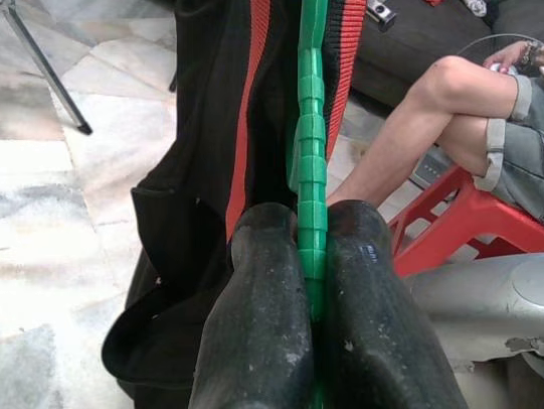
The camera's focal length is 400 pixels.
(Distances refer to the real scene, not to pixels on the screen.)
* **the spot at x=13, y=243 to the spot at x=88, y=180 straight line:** 9.3 inches
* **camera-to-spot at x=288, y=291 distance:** 2.5 inches
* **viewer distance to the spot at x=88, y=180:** 40.7 inches
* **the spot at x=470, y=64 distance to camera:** 29.6 inches
